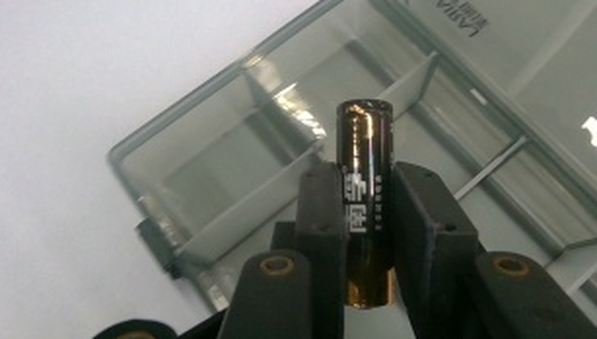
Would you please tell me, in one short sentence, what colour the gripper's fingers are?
The gripper's fingers are black.
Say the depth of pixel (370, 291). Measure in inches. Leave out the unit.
3.8
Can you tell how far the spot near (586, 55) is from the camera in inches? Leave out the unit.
8.0
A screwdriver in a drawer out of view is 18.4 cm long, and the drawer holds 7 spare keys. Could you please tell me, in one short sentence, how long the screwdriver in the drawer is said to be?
The screwdriver is said to be 18.4 cm long.
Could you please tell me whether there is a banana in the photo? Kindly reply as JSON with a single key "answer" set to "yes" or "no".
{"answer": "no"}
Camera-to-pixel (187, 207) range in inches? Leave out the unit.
7.8
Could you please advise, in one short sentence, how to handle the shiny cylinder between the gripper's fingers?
Please hold it gently but firmly by its sides so that it doesn't slip or get dented.
